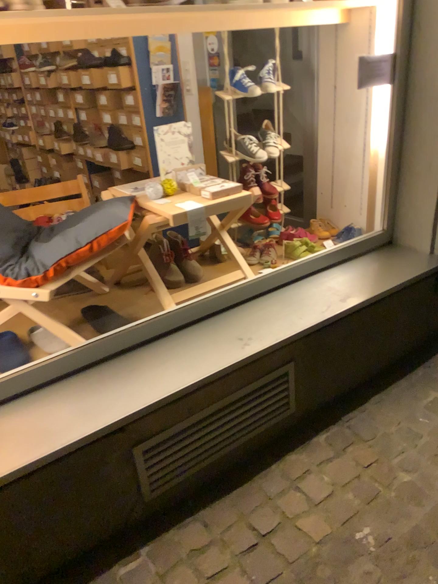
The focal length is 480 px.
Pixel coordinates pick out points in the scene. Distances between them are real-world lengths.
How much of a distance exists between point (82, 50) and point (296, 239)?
2.17 m

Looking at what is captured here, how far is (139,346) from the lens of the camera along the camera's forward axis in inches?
64.2

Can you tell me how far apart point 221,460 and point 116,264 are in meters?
0.93

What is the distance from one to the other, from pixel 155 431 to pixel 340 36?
1.83 m

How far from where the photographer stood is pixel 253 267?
2119mm

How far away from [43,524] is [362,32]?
216 cm

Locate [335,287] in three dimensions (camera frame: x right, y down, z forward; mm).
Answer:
(465, 7, 1906)

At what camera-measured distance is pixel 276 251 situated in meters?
2.25

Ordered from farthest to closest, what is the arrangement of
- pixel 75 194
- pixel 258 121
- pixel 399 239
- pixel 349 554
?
pixel 258 121 → pixel 75 194 → pixel 399 239 → pixel 349 554

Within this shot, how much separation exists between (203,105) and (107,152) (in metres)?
0.81

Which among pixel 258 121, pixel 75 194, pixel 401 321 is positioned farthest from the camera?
pixel 258 121

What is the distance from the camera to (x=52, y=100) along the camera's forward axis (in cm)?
400

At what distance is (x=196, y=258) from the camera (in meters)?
2.28

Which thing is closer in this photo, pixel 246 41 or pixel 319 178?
pixel 319 178

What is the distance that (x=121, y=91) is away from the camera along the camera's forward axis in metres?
3.15

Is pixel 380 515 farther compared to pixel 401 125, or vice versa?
pixel 401 125

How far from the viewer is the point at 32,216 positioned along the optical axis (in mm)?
2445

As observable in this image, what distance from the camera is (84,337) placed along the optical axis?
169 cm

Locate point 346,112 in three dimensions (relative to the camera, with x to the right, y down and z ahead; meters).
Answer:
(0.60, -0.81, 2.24)

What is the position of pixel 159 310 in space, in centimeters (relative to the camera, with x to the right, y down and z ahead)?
(-21, 9, 176)

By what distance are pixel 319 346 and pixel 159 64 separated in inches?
84.6

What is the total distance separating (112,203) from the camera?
1663 mm

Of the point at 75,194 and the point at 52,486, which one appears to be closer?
the point at 52,486
